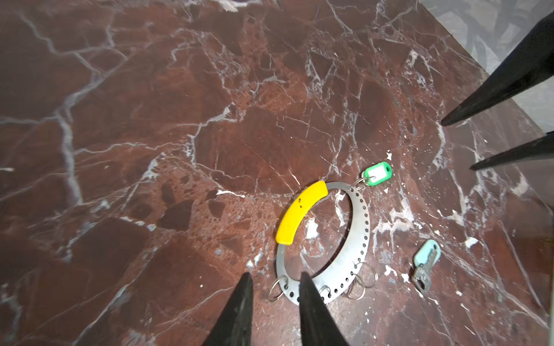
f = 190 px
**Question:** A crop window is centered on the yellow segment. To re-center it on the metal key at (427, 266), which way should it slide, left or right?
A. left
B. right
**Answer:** B. right

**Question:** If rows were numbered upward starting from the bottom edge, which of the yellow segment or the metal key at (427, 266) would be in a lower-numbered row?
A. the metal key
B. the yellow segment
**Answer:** A. the metal key

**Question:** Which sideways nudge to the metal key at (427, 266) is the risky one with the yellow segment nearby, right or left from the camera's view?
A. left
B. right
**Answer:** A. left

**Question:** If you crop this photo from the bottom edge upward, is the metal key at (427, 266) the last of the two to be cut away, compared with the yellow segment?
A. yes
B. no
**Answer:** B. no

